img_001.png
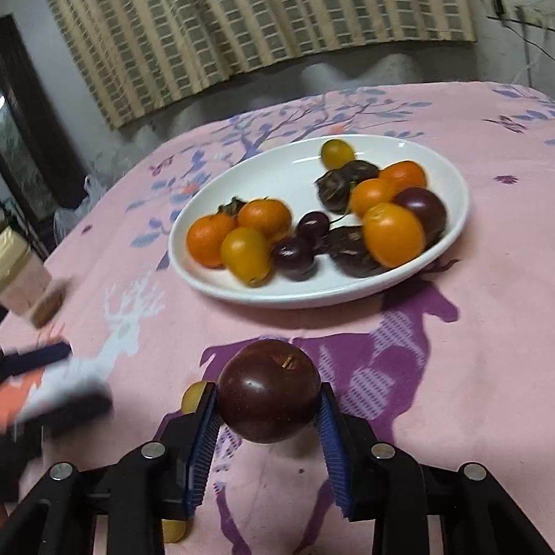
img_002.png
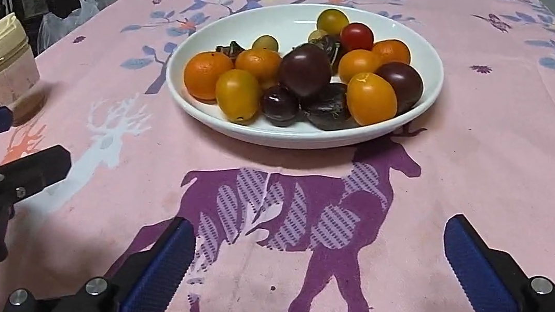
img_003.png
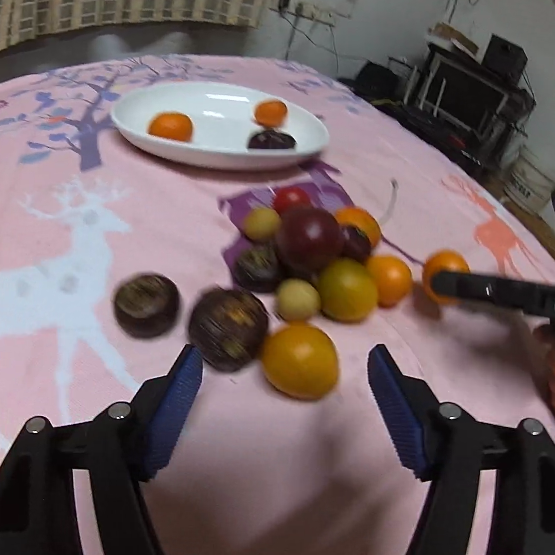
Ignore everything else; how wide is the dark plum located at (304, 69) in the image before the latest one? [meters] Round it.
0.04

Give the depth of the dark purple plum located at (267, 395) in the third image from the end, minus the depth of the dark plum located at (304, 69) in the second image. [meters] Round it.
-0.11

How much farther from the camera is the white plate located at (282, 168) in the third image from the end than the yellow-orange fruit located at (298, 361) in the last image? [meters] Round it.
0.20

